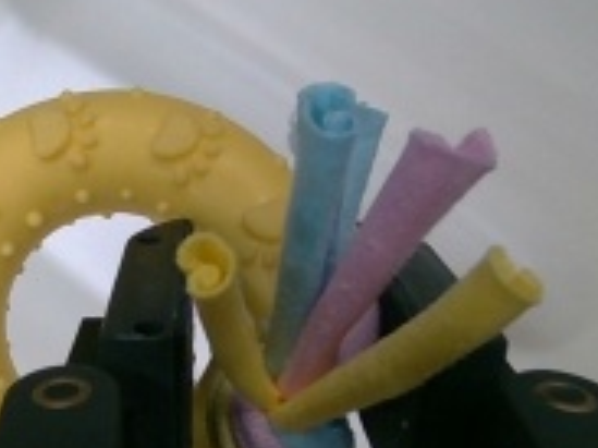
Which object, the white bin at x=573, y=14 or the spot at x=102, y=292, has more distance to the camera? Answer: The spot at x=102, y=292
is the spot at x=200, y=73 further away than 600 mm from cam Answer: Nope
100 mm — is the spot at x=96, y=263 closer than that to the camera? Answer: Nope
